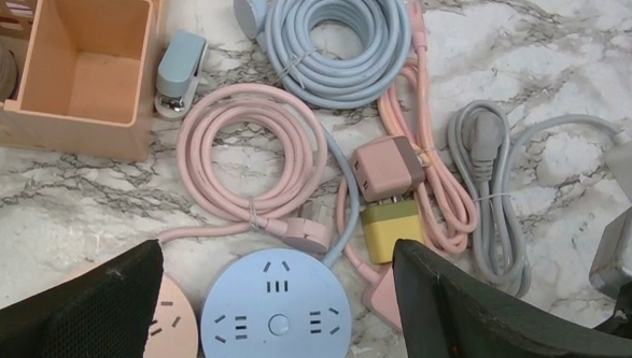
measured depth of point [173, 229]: 33.9 centimeters
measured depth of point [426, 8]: 44.7 centimeters
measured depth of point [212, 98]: 33.4 centimeters
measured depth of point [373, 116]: 40.7 centimeters
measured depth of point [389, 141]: 36.5 centimeters
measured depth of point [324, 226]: 34.2 centimeters
